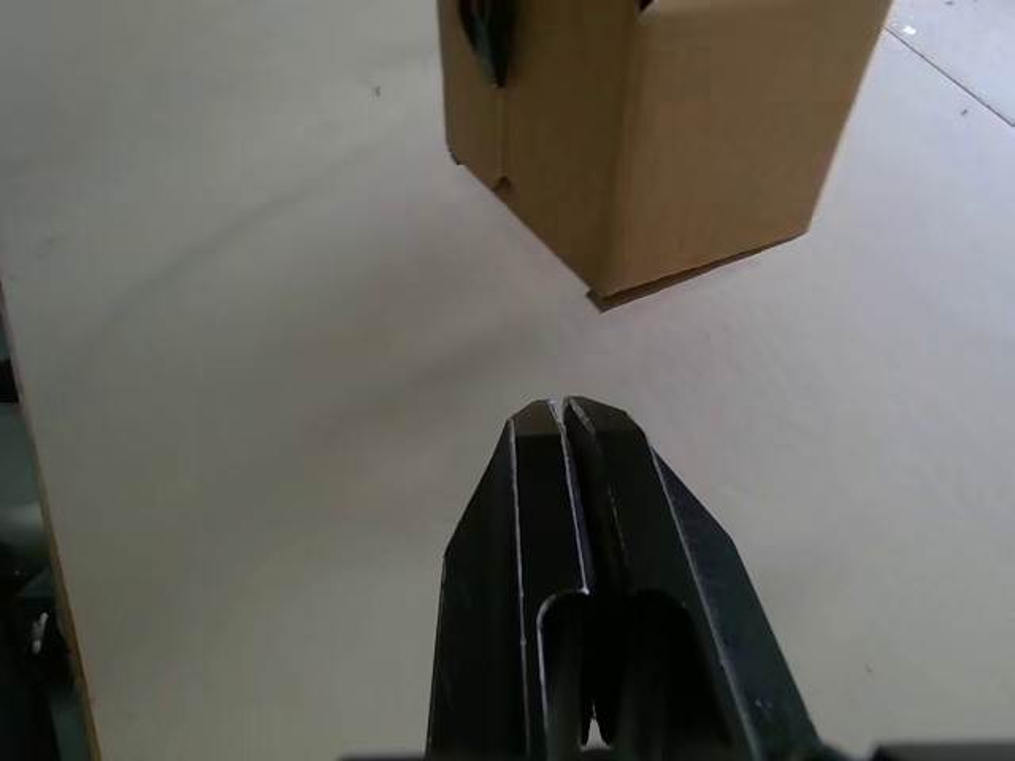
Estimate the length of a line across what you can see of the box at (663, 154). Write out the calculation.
True size ≈ 13.3 cm
Opposite edges: (451, 154), (833, 154)
Size in pixels = 833 - 451 = 382 px
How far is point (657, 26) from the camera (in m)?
0.133
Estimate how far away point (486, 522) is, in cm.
6.7
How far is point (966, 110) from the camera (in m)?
0.255
